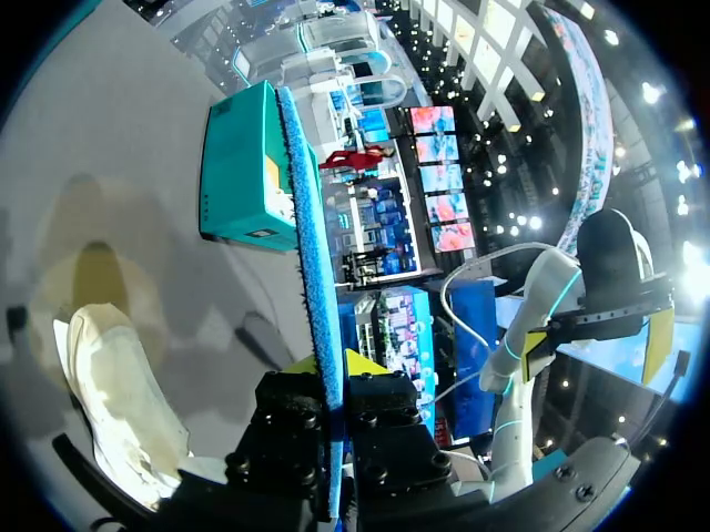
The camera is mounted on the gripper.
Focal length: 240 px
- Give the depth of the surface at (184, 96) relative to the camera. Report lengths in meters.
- 0.273 m
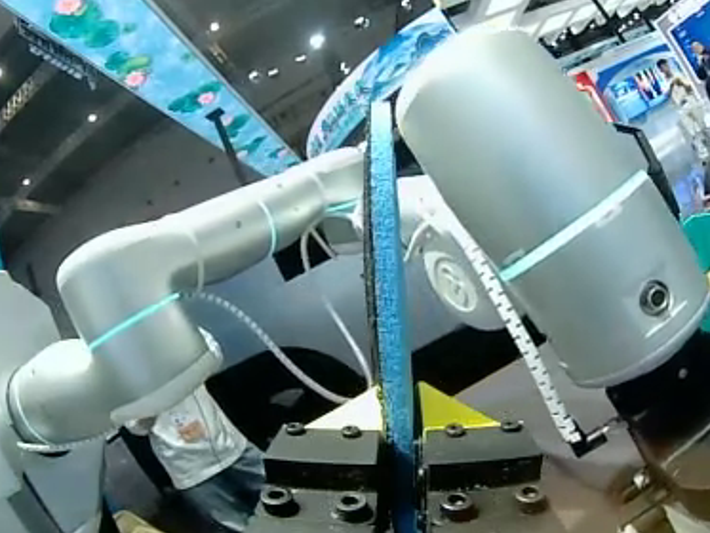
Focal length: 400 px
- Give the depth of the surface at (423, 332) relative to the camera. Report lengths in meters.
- 2.648 m
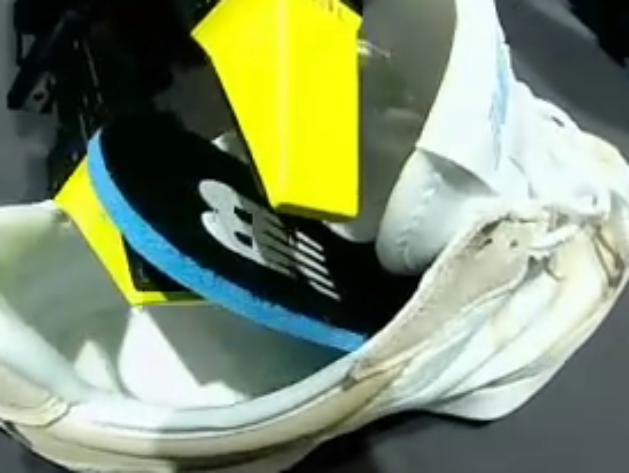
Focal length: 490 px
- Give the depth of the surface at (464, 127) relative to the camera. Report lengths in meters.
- 0.091 m
